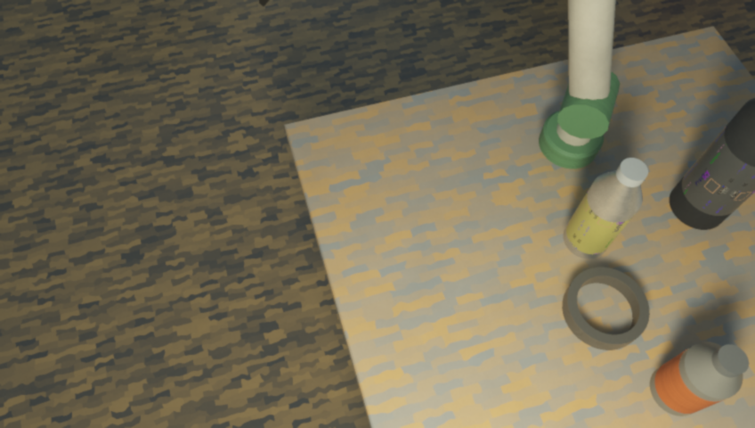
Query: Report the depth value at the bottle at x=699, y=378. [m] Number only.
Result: 0.638
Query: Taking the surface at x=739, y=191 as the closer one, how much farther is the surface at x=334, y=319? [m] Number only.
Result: 0.679
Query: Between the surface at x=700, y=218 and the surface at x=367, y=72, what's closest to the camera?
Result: surface at x=700, y=218
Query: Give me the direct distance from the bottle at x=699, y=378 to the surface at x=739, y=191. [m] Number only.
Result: 0.248
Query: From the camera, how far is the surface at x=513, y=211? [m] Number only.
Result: 0.843
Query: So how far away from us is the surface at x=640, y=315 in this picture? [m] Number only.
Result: 0.749
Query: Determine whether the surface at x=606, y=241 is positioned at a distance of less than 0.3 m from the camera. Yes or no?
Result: no
